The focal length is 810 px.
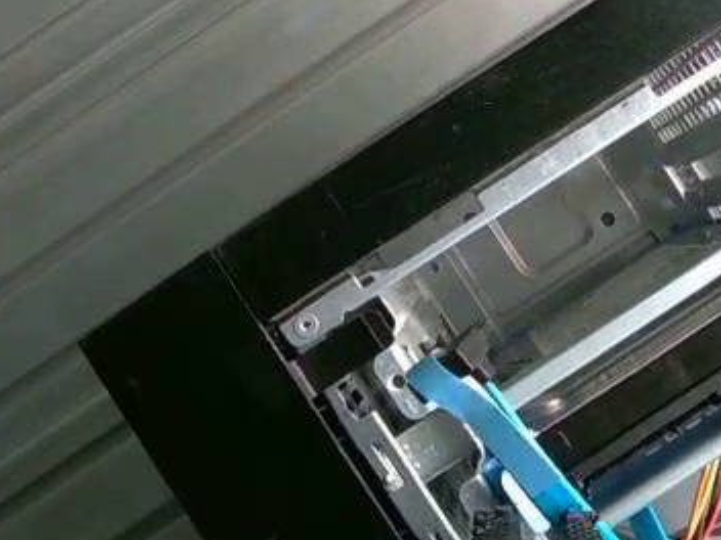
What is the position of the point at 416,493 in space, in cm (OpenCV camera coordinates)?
(1.2, 4.8, 17.6)

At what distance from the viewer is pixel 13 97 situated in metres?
0.364

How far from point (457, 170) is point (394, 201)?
0.048ft

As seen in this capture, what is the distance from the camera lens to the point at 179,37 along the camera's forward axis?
0.354 metres

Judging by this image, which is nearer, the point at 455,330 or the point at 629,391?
the point at 629,391

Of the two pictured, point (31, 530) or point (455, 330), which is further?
point (31, 530)

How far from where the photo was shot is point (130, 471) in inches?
14.27

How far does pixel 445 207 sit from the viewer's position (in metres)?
0.171

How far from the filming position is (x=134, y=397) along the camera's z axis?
0.178m

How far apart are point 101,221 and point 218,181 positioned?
0.053 m

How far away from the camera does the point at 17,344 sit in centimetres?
36.7

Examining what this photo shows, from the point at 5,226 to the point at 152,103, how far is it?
8.2 cm

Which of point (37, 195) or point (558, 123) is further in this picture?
point (37, 195)

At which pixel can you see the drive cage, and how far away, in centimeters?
[633, 197], 32.7 centimeters

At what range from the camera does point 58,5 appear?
360 mm

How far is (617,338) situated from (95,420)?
9.97 inches

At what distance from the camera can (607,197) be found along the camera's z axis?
0.329 meters

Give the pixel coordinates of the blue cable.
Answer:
(500, 442)

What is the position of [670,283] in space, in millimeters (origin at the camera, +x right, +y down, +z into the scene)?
(72, 3, 181)
